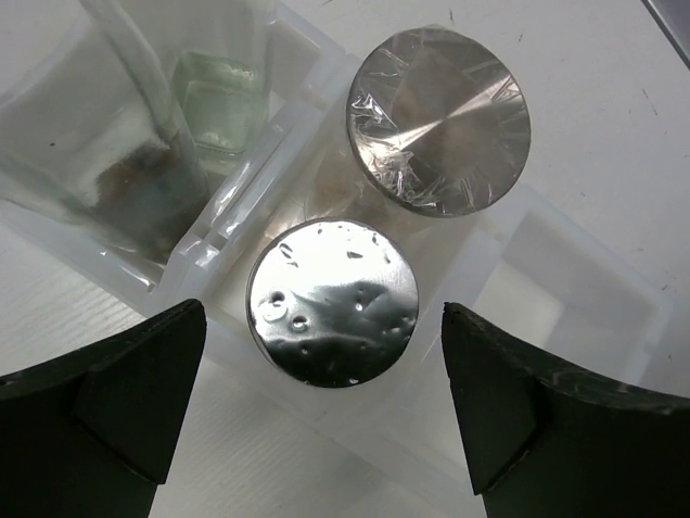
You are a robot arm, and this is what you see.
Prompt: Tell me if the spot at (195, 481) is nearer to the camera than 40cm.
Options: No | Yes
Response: Yes

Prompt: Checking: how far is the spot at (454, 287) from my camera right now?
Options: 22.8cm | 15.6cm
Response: 22.8cm

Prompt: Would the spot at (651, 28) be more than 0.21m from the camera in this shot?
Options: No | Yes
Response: Yes

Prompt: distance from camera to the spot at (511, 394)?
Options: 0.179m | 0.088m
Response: 0.088m

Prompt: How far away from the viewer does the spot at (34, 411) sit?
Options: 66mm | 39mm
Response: 66mm

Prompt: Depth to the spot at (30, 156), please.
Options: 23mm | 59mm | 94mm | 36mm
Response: 94mm

